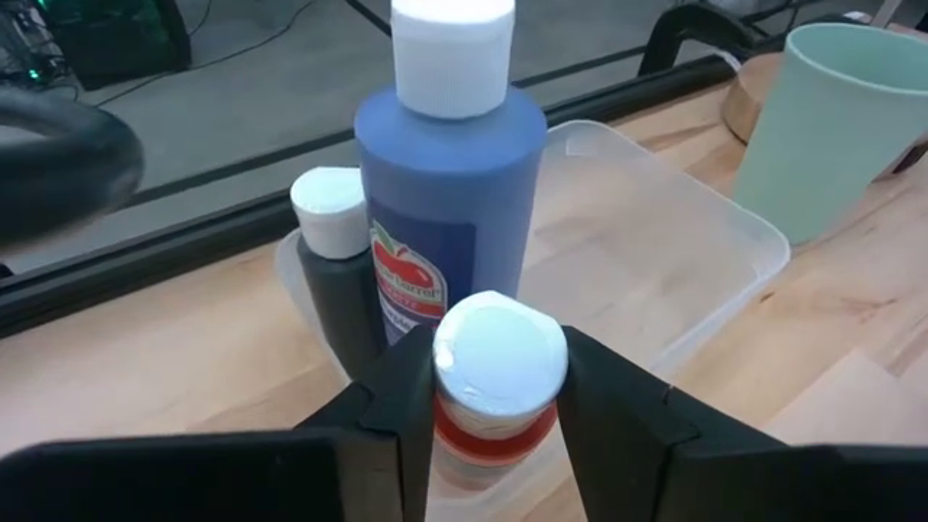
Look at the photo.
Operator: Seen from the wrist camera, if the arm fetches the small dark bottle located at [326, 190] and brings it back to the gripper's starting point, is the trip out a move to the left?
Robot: yes
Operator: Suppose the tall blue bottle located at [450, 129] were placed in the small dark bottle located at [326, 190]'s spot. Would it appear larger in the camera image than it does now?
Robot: no
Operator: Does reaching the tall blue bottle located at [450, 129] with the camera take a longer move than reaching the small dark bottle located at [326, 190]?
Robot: no
